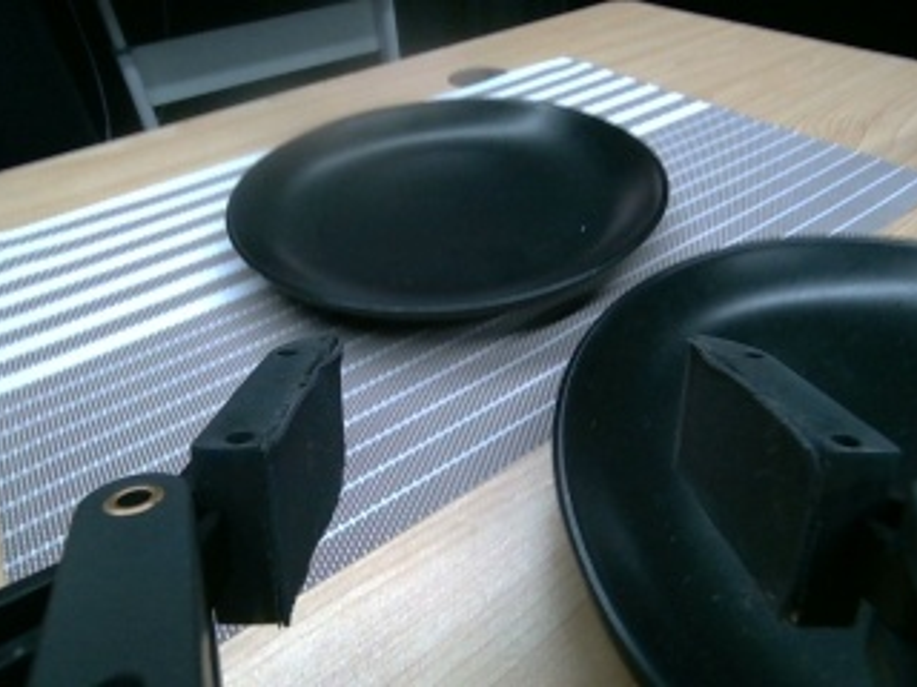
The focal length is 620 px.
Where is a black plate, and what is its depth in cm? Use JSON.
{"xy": [442, 210], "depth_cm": 32.0}
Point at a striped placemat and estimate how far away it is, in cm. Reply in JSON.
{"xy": [124, 319], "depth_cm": 28.2}
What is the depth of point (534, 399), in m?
0.230
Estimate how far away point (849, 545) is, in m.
0.070
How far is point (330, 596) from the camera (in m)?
0.178
